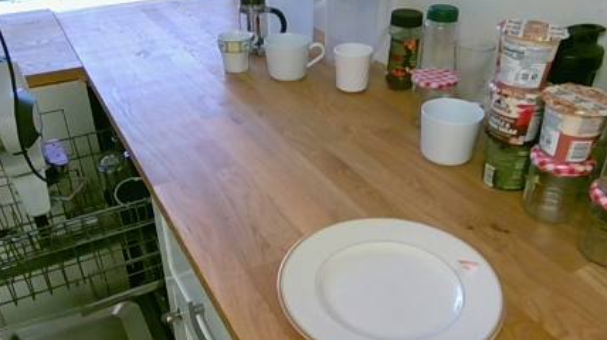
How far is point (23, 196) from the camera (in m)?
0.914
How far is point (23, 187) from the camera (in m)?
0.911
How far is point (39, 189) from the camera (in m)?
0.923
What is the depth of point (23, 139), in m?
0.835
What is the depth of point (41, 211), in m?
0.941
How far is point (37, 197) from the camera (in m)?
0.927
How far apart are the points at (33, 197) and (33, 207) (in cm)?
1.9
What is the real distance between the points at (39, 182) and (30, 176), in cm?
1.6
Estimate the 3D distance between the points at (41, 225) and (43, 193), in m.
0.146
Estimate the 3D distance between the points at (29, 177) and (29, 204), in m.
0.046
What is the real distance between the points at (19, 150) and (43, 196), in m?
0.111
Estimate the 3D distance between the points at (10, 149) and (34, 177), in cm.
9.5
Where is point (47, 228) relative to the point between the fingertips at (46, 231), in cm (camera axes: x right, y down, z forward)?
0.8, -0.6, -1.1
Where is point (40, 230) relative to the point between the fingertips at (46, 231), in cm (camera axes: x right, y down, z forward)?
-0.3, -0.4, -1.8
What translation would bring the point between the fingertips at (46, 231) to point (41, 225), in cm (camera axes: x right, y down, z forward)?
0.2, -1.2, -2.2
